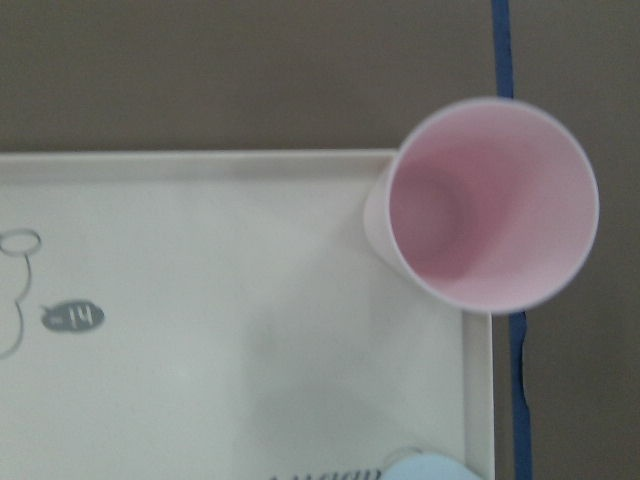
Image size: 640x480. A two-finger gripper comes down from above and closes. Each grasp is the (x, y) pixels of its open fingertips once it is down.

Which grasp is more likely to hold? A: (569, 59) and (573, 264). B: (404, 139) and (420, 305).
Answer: B

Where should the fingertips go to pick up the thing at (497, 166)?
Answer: [[401, 135], [436, 306]]

